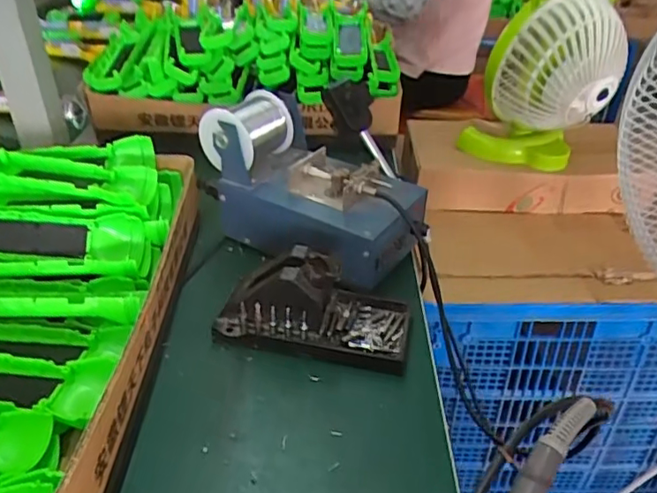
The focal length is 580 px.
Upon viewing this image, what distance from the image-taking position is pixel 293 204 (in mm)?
543

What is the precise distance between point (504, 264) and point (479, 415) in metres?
0.286

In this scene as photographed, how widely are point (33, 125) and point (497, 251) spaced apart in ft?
2.557

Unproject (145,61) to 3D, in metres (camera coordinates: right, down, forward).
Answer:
(-0.229, -0.231, 0.724)

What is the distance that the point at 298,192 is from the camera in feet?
1.839

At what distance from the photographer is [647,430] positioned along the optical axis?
96.3 cm

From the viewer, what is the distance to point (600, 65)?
0.882 meters

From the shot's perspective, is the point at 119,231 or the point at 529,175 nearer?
the point at 119,231

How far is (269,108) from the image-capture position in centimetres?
57.7

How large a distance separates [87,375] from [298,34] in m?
0.512

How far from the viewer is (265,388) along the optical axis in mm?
453

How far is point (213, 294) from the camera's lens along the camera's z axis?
53.4 cm

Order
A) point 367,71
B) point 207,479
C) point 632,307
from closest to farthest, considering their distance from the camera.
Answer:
point 207,479 < point 367,71 < point 632,307

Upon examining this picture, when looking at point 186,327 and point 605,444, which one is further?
point 605,444

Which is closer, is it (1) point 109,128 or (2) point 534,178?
(1) point 109,128

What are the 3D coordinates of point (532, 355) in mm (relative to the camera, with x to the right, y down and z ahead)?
(306, 164, 871)

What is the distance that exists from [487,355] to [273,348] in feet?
1.624

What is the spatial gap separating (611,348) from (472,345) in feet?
0.687

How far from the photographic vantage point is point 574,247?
3.463 feet

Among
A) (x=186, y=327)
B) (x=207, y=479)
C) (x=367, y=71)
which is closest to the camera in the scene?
(x=207, y=479)

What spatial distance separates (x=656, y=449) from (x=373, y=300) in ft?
2.467

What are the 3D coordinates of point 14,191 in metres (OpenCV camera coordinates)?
(-0.291, -0.051, 0.538)

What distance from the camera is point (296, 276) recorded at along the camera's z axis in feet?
1.488
